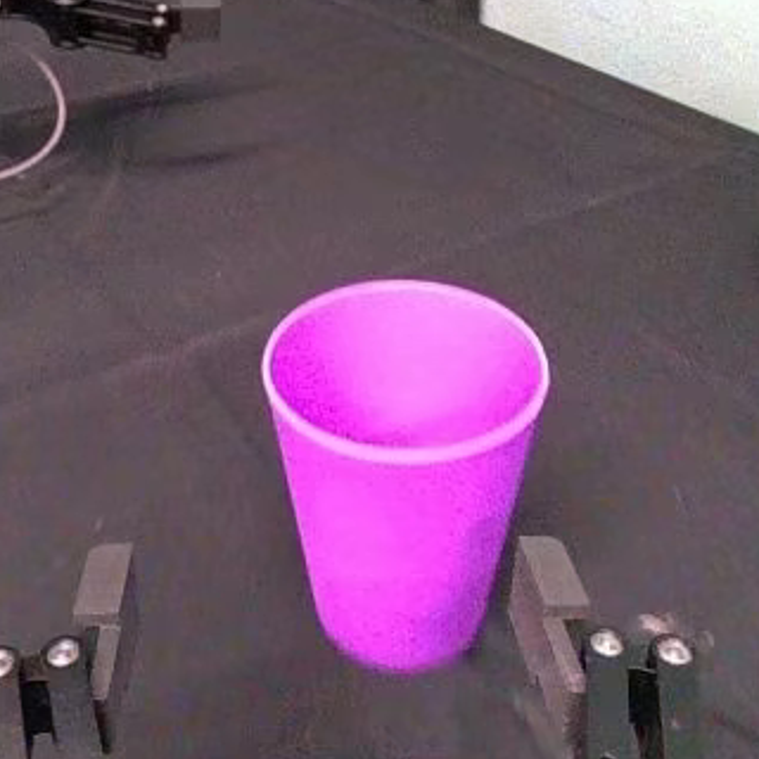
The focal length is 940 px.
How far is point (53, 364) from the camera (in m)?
0.356
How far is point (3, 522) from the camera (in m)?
0.288
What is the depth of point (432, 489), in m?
0.187
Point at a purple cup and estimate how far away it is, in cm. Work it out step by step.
Pixel: (404, 387)
Endpoints: (330, 640), (430, 283)
Apparent size = sqrt((430 - 330)**2 + (640 - 283)**2) = 371 px
Real size ~ 9.6 cm
Distance from the camera = focal length * real size / apparent size = 940 * 9.6 / 371 = 24.3 cm
